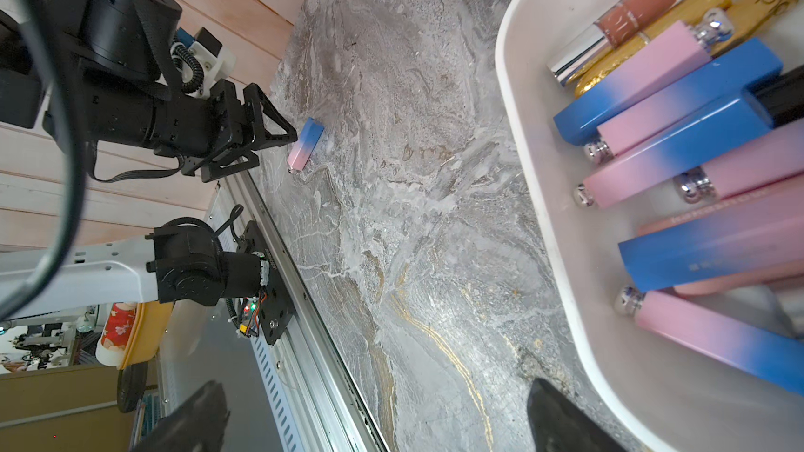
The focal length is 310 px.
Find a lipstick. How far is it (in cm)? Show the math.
Pixel: (748, 356)
Opposite edges: (726, 363), (743, 323)
Size in pixels = sqrt((743 - 726)**2 + (363 - 323)**2) = 43 px
Real size ~ 1.9 cm
Distance from the camera = focal length * real size / size in pixels = 310 * 1.9 / 43 = 13.7 cm
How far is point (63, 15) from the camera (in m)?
0.205
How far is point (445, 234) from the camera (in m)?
0.276
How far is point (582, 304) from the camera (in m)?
0.149
